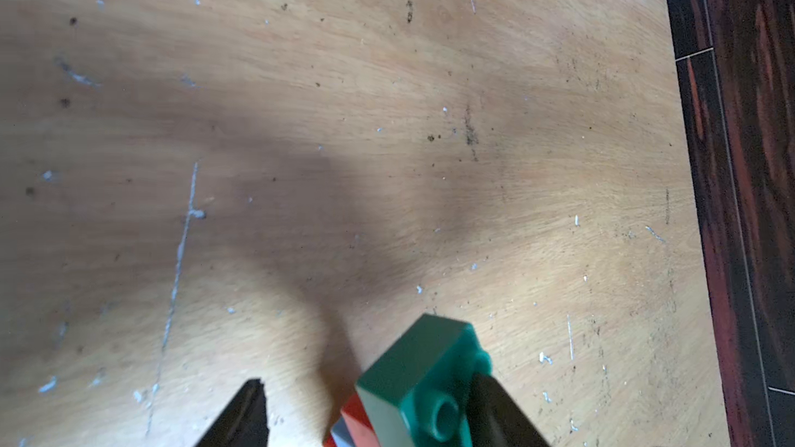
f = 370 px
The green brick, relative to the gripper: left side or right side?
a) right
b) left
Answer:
a
